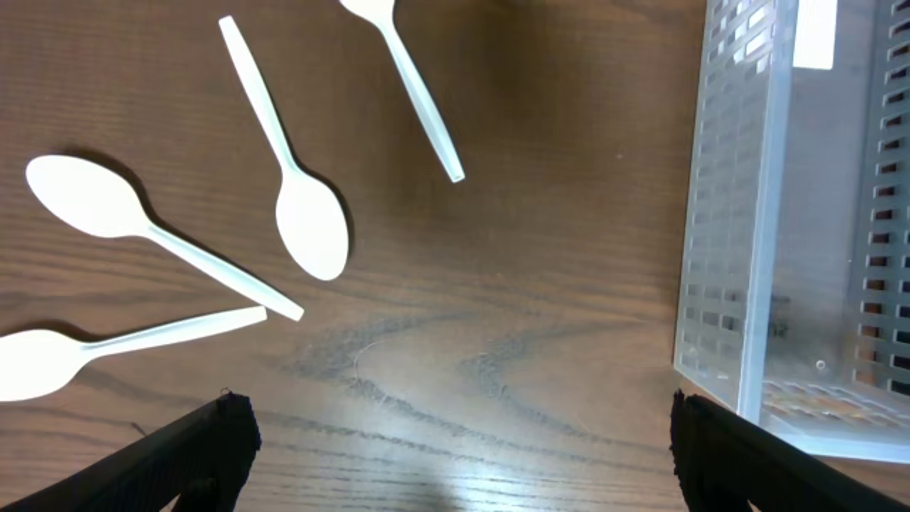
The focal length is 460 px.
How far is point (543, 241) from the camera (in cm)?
27.9
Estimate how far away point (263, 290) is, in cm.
27.4
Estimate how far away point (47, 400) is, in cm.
27.2
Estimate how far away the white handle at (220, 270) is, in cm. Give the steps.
Actual size: about 10.3 cm
Endpoints: (149, 231), (302, 315)
Size in the image = sqrt((302 - 149)^2 + (315 - 231)^2) = 175 px
Depth = focal length * actual size / size in the image = 460 * 10.3 / 175 = 27.1 cm
